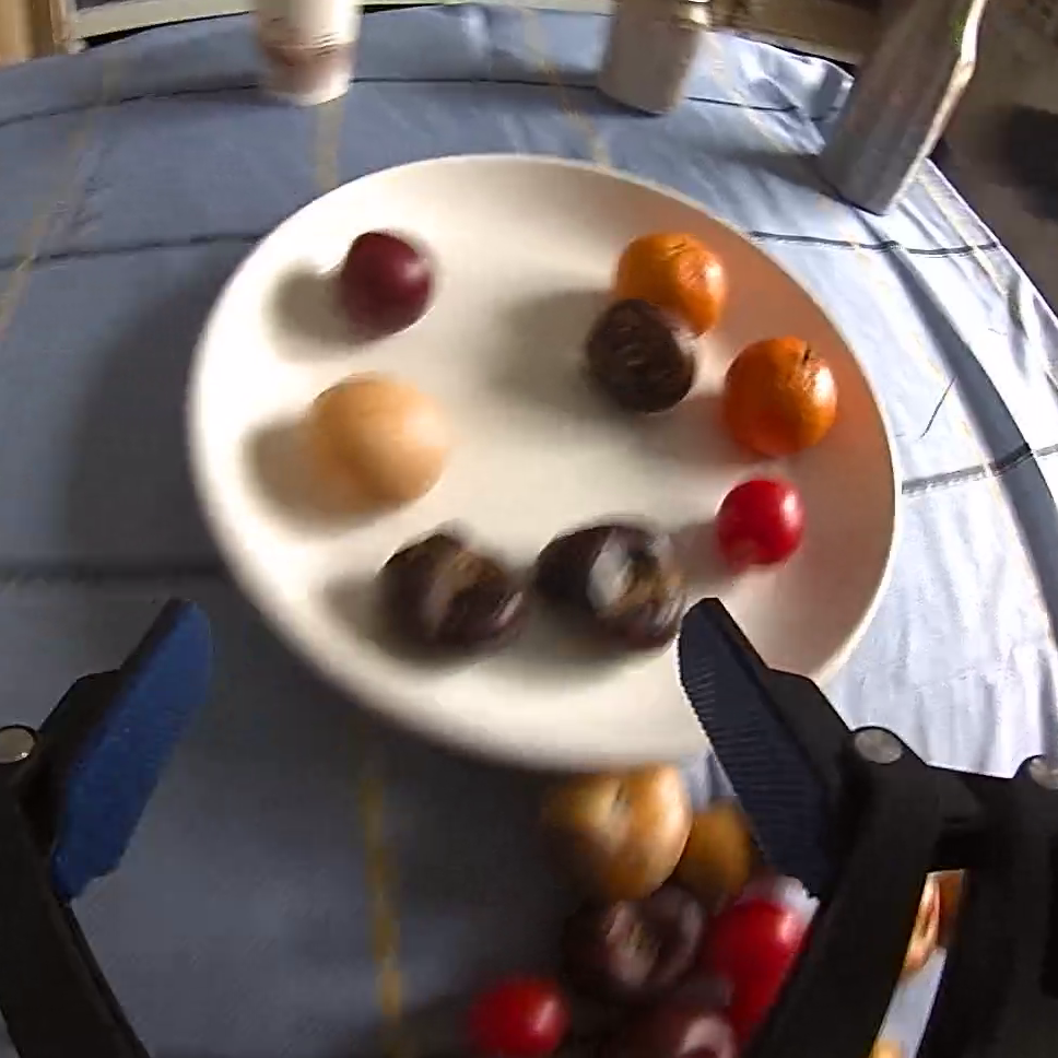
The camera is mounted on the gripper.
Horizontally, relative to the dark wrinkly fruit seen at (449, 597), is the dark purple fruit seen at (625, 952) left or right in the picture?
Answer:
Right.
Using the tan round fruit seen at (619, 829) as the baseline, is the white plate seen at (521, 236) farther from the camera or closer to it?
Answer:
Farther.
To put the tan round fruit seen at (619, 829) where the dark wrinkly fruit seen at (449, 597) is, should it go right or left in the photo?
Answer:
Left.
